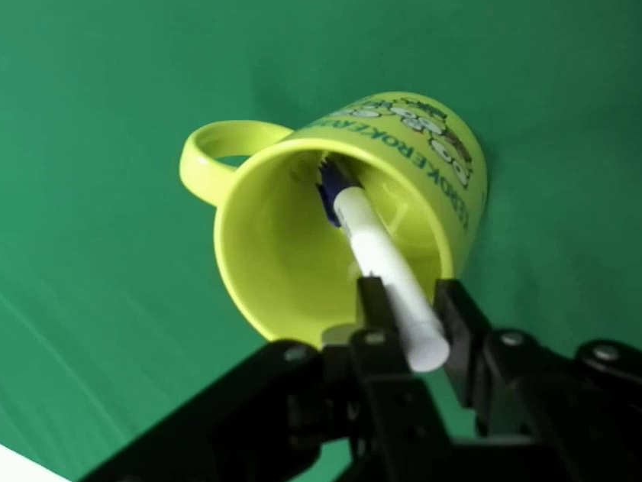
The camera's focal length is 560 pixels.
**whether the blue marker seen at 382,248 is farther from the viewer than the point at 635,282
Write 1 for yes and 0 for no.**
0

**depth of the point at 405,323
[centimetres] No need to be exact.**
Roughly 15 centimetres.

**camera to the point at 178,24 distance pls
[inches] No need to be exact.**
Roughly 11 inches.

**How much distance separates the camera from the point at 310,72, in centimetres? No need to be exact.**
Roughly 27 centimetres.

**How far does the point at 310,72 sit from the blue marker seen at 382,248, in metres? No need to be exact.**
Roughly 0.12 metres.

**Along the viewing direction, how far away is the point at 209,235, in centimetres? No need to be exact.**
Roughly 33 centimetres.

